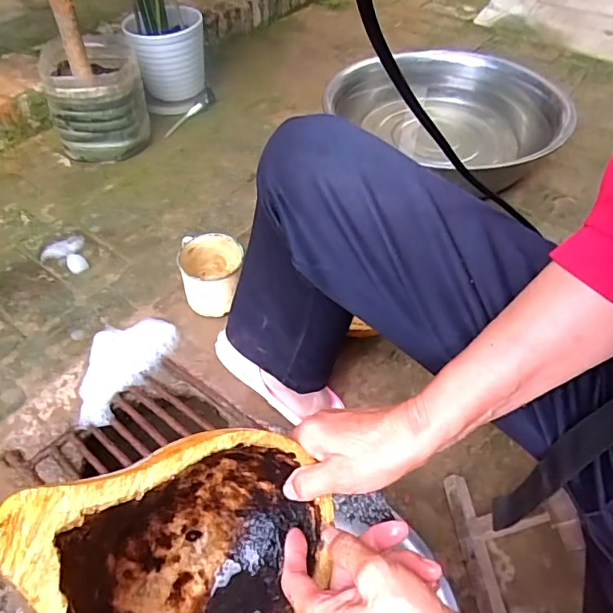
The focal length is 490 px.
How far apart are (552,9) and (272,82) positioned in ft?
3.447

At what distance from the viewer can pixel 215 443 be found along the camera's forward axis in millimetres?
317

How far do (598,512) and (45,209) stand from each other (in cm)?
109.3

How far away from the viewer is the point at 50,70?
1092mm

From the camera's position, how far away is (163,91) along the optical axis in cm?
128.1

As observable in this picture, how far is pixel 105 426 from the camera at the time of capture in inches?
29.30

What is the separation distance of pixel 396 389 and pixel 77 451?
1.628 feet

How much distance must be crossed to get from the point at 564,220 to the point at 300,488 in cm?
92.8

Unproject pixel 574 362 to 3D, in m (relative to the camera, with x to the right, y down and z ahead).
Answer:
(0.180, 0.037, 0.343)

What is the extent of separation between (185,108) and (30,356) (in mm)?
806

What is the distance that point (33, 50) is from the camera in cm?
128.3

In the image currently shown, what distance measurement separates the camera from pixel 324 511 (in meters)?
0.385

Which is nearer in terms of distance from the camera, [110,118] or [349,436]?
[349,436]

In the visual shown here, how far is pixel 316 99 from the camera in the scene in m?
1.420

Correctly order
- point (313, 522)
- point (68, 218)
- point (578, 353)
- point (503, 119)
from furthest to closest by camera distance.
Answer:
point (503, 119) → point (68, 218) → point (313, 522) → point (578, 353)

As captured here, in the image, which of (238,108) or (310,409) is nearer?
(310,409)

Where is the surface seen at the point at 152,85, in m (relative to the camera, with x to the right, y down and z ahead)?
(-0.403, -0.578, 1.249)

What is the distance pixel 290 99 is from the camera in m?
1.384

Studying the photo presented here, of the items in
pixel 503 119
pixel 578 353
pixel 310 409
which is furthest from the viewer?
pixel 503 119

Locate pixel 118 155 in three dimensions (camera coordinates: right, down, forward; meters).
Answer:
(-0.453, -0.362, 1.150)

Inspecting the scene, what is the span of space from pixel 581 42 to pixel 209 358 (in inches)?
63.18

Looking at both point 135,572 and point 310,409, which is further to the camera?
point 310,409

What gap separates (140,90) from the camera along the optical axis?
115.2cm
